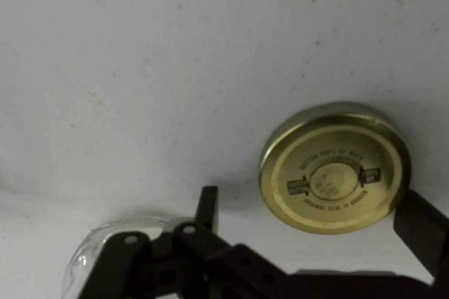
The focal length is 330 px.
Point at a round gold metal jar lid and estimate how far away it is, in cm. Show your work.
Location: (336, 162)
Edge pixels: (260, 189), (407, 149)
Apparent span = sqrt((407 - 260)^2 + (189 - 149)^2) = 152 px
Actual span: about 6.4 cm
Depth = focal length * actual span / apparent span = 330 * 6.4 / 152 = 13.9 cm
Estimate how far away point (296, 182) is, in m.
0.147
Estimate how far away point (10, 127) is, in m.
0.149
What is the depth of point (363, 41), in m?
0.120
